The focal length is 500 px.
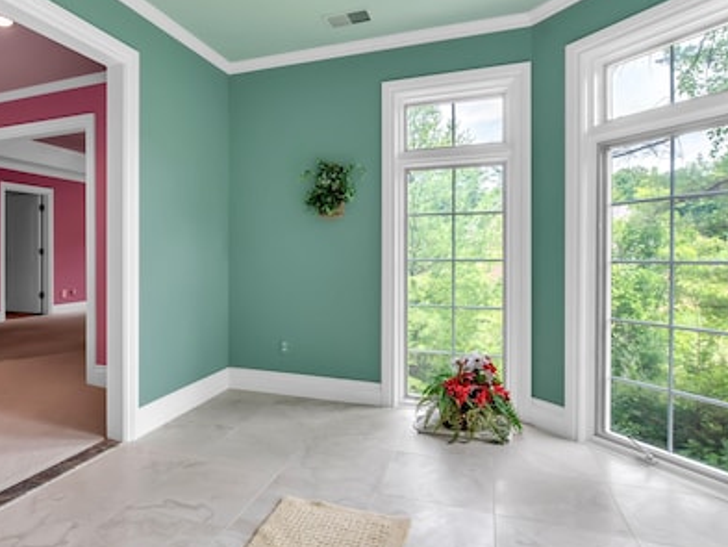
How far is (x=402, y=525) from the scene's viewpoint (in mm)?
2216

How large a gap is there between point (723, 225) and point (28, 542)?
3.47 m

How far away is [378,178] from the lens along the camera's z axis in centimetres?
380

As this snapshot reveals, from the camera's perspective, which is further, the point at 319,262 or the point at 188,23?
the point at 319,262

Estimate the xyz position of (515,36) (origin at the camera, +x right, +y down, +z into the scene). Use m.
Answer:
(0.99, -1.60, 3.55)

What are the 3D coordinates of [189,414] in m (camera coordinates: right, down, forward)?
(-1.25, 1.00, 3.46)

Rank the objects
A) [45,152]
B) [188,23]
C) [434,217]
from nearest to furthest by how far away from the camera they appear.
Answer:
[188,23] → [434,217] → [45,152]

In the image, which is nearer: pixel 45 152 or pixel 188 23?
pixel 188 23

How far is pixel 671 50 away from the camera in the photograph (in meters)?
2.94

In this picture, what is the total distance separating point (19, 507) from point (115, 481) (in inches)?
17.0

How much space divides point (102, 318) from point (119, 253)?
4.77 feet

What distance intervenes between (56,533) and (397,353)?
247 centimetres

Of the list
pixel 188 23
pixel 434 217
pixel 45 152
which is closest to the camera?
pixel 188 23

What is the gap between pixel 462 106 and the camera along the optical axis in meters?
3.78

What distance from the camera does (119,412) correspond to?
9.53 feet

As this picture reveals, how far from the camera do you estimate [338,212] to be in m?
3.83

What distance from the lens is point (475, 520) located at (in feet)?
7.63

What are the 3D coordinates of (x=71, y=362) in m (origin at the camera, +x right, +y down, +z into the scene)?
(-3.07, 0.93, 4.90)

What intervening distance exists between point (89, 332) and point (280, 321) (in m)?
1.68

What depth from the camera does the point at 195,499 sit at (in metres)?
2.29

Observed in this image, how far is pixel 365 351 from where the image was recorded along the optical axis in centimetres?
389

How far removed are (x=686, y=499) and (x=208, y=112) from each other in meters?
3.71
